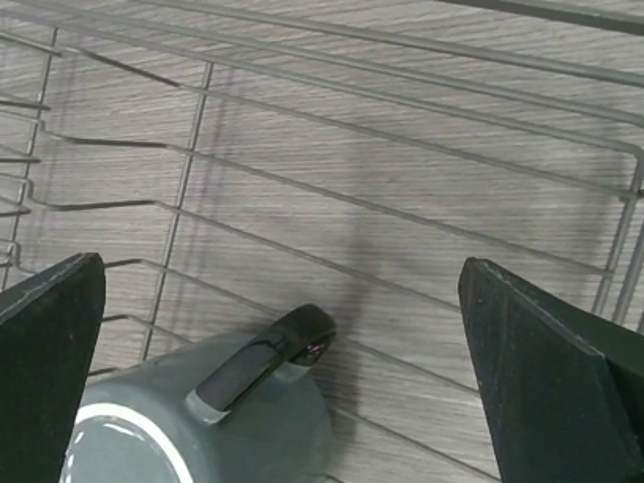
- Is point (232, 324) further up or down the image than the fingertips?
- down
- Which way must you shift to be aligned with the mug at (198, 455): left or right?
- left
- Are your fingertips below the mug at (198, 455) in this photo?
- no
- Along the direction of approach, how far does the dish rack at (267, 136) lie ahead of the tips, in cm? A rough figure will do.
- 14 centimeters
